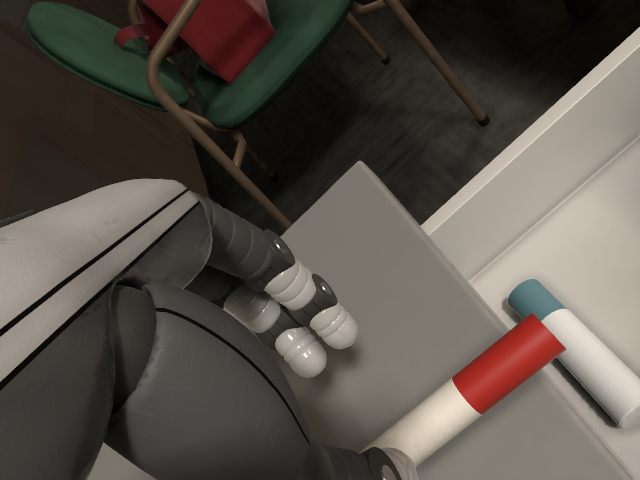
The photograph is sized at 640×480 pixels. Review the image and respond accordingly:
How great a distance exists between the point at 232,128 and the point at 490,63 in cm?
68.3

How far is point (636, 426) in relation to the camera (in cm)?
27.3

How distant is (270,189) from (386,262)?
1.414m

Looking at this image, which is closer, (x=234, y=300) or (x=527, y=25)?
(x=234, y=300)

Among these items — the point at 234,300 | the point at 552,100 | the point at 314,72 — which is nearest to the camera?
the point at 234,300

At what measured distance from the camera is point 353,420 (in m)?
0.243

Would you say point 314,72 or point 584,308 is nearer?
point 584,308

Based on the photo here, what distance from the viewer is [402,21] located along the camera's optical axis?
975 millimetres

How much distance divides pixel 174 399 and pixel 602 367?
267mm

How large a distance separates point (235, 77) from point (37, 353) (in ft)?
3.501

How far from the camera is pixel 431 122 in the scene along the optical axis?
1.315m

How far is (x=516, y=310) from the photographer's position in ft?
1.080

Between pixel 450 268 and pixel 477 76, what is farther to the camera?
pixel 477 76

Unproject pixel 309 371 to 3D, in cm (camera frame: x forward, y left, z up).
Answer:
(18.9, 0.4, -4.9)

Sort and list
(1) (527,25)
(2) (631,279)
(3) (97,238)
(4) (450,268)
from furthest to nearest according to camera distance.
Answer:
(1) (527,25) → (2) (631,279) → (4) (450,268) → (3) (97,238)

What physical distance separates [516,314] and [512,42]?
1.122m

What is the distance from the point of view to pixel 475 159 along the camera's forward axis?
45.59 inches

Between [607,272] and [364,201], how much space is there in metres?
0.162

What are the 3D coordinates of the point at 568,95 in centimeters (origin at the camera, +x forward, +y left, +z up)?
(32.0, -15.8, 9.2)

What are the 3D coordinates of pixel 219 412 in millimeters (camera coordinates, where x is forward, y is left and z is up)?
(83, 17, -29)

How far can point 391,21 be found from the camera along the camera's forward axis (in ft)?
5.513

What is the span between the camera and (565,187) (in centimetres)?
35.7

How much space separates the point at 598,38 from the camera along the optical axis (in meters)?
1.097
